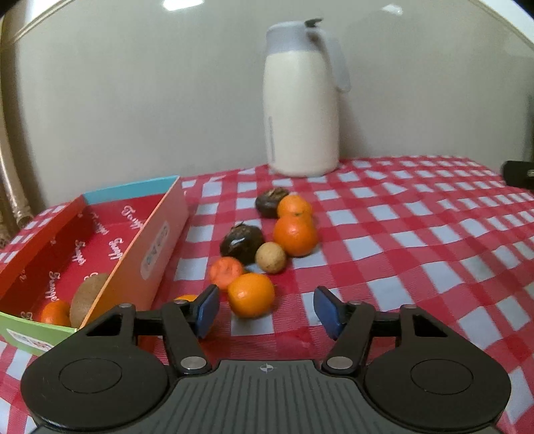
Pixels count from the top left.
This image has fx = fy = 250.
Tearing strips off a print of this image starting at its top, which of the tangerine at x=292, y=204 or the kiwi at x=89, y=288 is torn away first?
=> The tangerine.
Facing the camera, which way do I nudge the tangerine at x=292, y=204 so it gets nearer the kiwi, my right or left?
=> Right.
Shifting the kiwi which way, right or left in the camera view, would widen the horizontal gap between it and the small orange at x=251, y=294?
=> Left.
